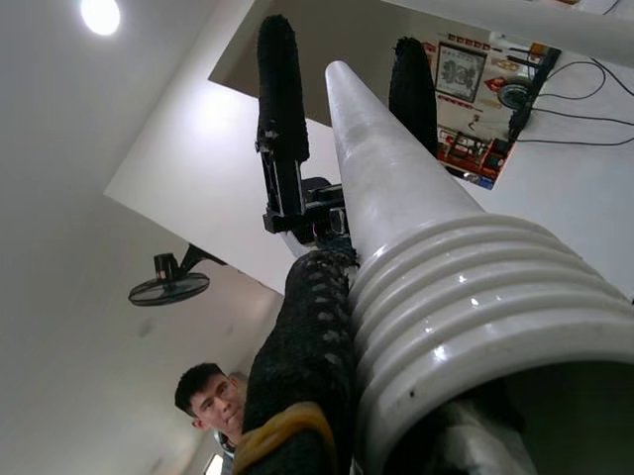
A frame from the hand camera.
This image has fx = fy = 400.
For point (x=598, y=23) versus point (x=513, y=270), closer to the camera is point (x=513, y=270).
The distance from the camera to point (x=296, y=135) is 17.3 centimetres.
distance from point (x=562, y=316) to point (x=513, y=270) is roughly 1.1 centimetres
The actual distance between point (x=296, y=135) and point (x=598, y=23) is close to 30.4 centimetres.
Relative to point (x=384, y=395), point (x=277, y=126) is further back by 10.6 centimetres.
The camera's distance to point (x=562, y=316) comes out to 6.3 centimetres.
Relative to the camera, point (x=450, y=190) sits at a depth of 9.7 centimetres.
